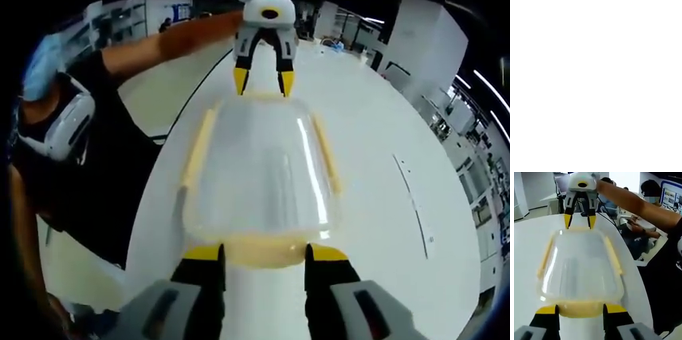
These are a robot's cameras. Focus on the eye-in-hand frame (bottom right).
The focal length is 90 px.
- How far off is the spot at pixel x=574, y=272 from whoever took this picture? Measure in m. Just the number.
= 0.237
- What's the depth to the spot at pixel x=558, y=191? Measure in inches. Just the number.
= 23.7
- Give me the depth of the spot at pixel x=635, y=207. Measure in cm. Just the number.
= 32.4
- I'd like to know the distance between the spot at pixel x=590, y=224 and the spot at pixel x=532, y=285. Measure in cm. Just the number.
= 25.4
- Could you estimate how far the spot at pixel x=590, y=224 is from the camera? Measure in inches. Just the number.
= 10.2
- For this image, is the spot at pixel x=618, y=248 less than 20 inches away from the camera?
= Yes
